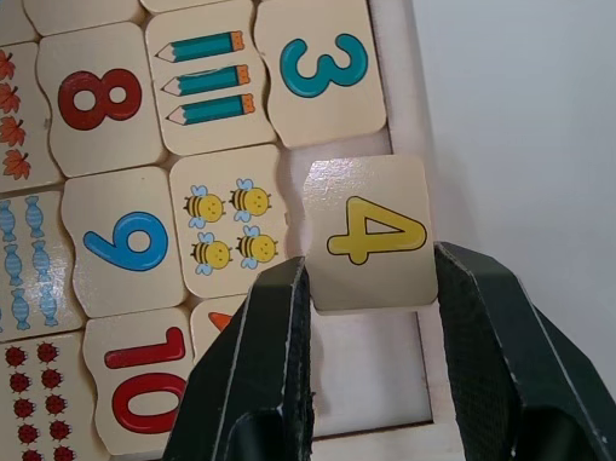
What's farther from the viewpoint: the surface at (x=68, y=373) or the surface at (x=430, y=236)?

The surface at (x=68, y=373)

How far from the camera would you say the surface at (x=174, y=301) is?

11.7 cm

Determine whether the surface at (x=61, y=196) is located at a distance greater than 29 cm from the camera. True or false?

False

Using depth, how far is the surface at (x=430, y=236) from the surface at (x=565, y=170)?

5.0 cm

How far does the surface at (x=494, y=226) lie from the point of view of this shot?

11.8 cm

Between the surface at (x=61, y=196) and the surface at (x=18, y=168), what's the distance?

1.3 cm

What distance is there between the surface at (x=494, y=226) and the surface at (x=68, y=373)?

11.7 cm

Give the depth of the surface at (x=565, y=170) relative to the camera.

11.6 cm

